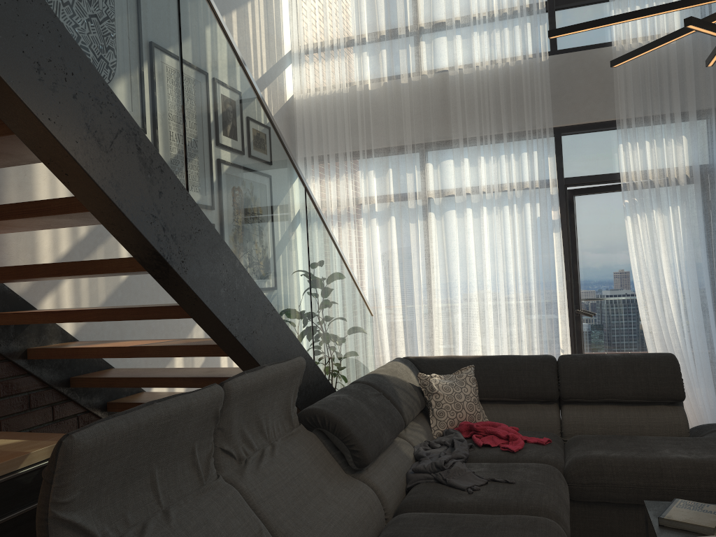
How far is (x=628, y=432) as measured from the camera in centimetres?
333

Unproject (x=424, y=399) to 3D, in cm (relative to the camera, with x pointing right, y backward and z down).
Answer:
(38, -351, 74)

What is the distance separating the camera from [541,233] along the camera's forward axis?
5.14m

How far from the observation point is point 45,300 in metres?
2.96

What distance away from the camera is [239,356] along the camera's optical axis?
7.85 ft

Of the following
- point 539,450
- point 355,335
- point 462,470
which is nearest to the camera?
point 462,470

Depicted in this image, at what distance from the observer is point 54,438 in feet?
7.52

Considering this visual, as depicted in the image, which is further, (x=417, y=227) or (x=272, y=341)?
(x=417, y=227)

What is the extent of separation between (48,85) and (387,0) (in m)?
4.63

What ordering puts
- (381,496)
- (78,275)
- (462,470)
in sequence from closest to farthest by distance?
(78,275), (381,496), (462,470)

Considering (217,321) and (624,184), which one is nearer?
(217,321)

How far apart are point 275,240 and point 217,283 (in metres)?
0.61

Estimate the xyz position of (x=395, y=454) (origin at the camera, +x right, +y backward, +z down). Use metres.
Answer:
(0.17, -2.81, 0.84)

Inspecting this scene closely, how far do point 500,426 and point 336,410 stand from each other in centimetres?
110

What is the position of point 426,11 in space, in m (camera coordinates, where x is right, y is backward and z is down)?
(0.60, -5.47, -2.27)

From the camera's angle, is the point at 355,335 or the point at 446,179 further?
the point at 446,179

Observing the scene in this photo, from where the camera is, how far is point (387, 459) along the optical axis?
272 cm

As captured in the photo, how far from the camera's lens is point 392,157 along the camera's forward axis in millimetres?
5517

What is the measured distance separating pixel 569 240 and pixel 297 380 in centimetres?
360

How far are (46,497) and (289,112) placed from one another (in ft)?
16.4

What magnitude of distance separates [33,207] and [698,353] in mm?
4614

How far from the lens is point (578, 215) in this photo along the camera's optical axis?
5.51m

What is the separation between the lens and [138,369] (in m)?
3.24
